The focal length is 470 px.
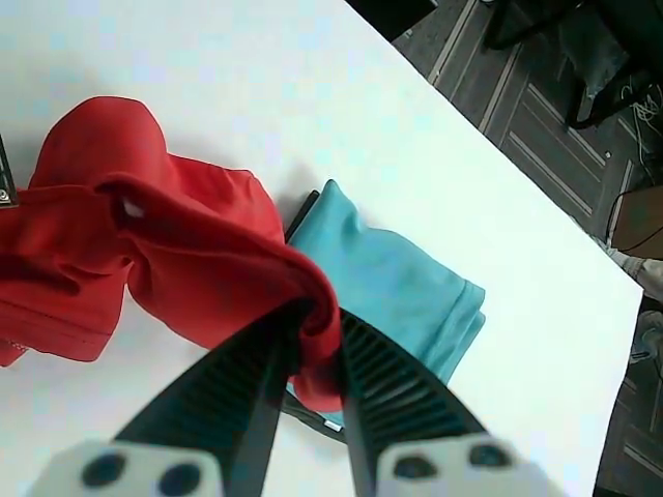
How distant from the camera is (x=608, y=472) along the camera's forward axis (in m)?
1.632

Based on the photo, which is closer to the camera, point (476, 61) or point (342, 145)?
point (342, 145)

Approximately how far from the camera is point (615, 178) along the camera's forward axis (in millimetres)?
1739

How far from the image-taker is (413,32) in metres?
1.357

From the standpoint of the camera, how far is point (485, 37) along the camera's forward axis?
4.932 feet

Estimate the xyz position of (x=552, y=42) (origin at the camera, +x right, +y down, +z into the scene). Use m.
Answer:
(0.757, -0.736, 1.674)

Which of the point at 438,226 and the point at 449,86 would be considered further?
the point at 449,86

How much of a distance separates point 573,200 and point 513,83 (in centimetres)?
44.6

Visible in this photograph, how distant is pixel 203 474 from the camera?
0.236 feet

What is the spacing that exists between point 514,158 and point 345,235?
130.5cm

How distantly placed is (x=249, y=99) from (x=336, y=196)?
0.340 ft

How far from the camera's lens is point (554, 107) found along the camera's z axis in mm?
1627

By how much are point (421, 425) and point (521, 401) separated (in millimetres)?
409

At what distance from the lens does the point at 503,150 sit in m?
1.473

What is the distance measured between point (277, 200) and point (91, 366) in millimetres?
167

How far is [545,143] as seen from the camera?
61.85 inches

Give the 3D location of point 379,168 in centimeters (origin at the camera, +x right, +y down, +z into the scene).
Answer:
(3.4, -7.1, 40.7)

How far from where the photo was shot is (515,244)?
0.472m

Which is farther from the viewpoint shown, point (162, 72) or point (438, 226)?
point (438, 226)

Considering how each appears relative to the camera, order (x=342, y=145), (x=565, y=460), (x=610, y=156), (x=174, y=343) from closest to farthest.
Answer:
(x=174, y=343) < (x=342, y=145) < (x=565, y=460) < (x=610, y=156)

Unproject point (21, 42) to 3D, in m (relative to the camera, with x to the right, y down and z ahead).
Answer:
(-0.201, -0.130, 0.293)

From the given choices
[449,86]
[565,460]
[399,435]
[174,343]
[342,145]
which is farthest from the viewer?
[449,86]

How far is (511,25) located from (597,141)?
537 millimetres
